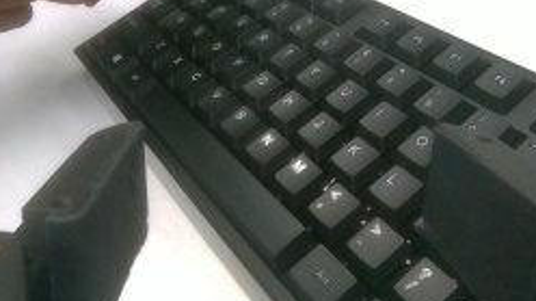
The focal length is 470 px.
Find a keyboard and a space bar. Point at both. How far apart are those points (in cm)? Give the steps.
Keyboard: pixel (290, 87), depth ≈ 20.8 cm
Space bar: pixel (262, 219), depth ≈ 16.5 cm
Gap in the image plane ≈ 5.1 cm
Depth gap = 20.8 − 16.5 = 4.3 cm
Straight-line distance = √(gap in the image plane² + depth gap²) = √(5.1² + 4.3²) = 6.7 cm
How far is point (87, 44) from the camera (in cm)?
27.4
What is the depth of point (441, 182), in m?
0.090
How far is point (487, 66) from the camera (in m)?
0.183
